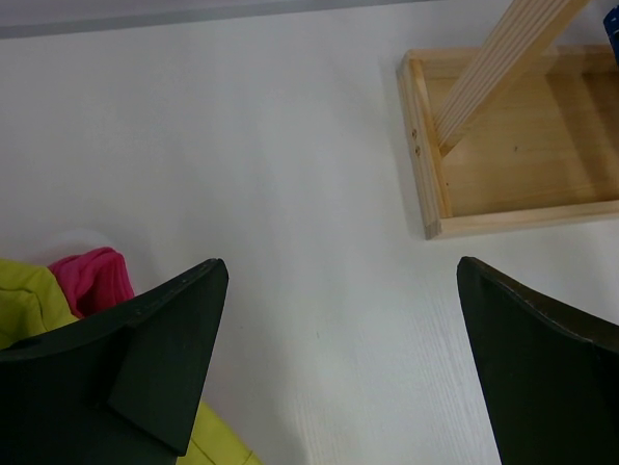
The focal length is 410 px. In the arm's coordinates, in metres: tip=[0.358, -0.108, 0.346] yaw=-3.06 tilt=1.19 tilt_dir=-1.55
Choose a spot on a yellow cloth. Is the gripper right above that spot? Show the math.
Yellow cloth: pixel (21, 298)
Going straight down, the gripper lands at: (300, 322)
Offset right in the image ≈ -0.207 m
Offset up in the image ≈ 0.005 m
Image right, in the arm's axes = (cos(yaw), sin(yaw)) = (cos(-3.06), sin(-3.06)) = (-0.997, -0.082)
Image up, in the arm's axes = (-sin(yaw), cos(yaw)) = (0.082, -0.997)
Move = offset right * image right + offset up * image up = -0.207 * (-0.997, -0.082) + 0.005 * (0.082, -0.997) = (0.207, 0.012) m
Goal = tip + move = (0.358, -0.108) + (0.207, 0.012) = (0.565, -0.096) m
Distance to move = sqrt(0.207^2 + 0.012^2) = 0.207 m
Lined up (within 0.02 m)? 0.207 >= 0.02, so no
